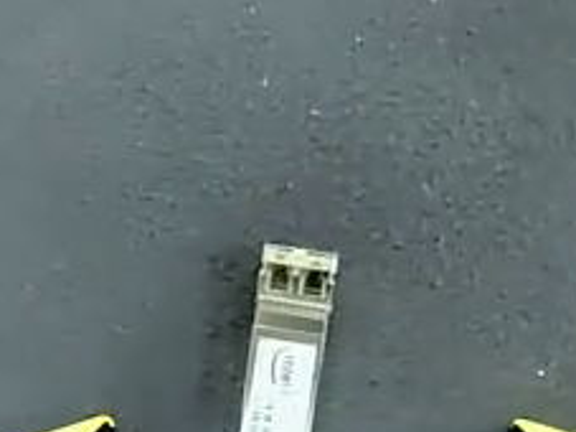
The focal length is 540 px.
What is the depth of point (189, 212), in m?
0.107
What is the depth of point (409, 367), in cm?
10.3
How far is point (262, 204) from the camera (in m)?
0.107
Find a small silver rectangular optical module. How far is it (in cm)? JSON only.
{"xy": [280, 428], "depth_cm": 9.9}
